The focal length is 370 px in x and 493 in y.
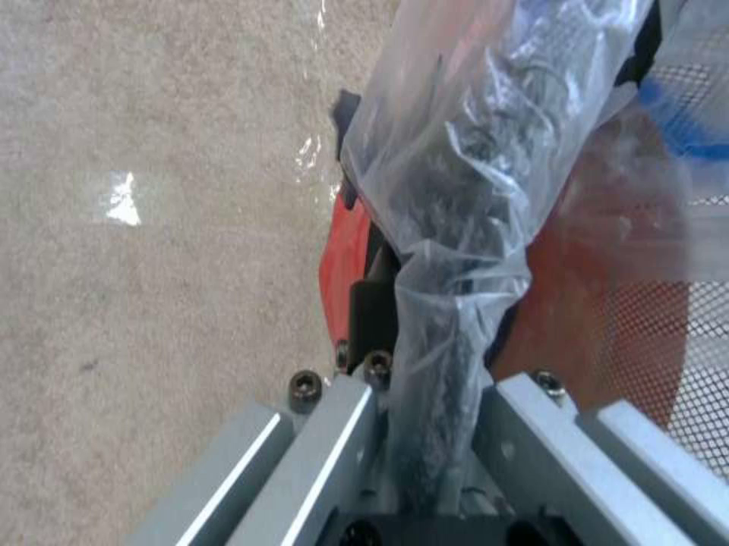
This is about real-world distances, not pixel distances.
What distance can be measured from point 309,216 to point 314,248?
0.029 m

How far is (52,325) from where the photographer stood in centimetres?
35.6

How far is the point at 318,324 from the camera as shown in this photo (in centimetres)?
43.9

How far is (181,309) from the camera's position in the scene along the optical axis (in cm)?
39.1

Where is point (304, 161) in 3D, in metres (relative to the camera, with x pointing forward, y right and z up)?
(0.450, -0.073, 0.098)

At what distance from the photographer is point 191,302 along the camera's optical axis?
39.5 cm

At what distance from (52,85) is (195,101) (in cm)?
13.1

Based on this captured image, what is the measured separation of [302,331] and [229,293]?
0.087 m

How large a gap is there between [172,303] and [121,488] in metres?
0.143

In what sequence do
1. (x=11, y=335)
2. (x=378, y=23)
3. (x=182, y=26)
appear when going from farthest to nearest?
(x=378, y=23), (x=182, y=26), (x=11, y=335)

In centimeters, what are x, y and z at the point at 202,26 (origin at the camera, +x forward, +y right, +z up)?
(41.7, -18.4, 20.6)

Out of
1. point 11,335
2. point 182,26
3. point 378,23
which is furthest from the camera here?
point 378,23

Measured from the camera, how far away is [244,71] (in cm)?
43.0

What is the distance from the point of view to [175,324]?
38.7 cm

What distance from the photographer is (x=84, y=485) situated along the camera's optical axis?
0.357m

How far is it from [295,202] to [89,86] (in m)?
0.226

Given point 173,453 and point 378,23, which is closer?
point 173,453

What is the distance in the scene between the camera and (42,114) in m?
0.361

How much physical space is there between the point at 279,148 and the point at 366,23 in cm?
17.9

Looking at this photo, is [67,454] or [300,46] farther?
[300,46]

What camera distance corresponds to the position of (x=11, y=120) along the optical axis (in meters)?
0.352

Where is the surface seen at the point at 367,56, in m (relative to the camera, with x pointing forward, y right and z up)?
(0.489, 0.003, 0.210)

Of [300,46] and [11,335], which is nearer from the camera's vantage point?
[11,335]
